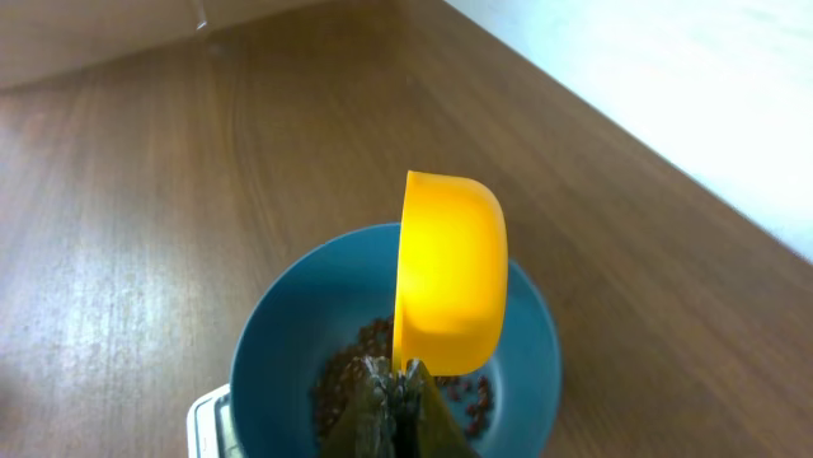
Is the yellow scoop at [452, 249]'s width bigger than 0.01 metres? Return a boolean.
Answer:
true
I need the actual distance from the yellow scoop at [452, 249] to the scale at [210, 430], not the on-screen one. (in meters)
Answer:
0.259 metres
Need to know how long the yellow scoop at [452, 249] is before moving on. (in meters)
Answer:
0.059 metres
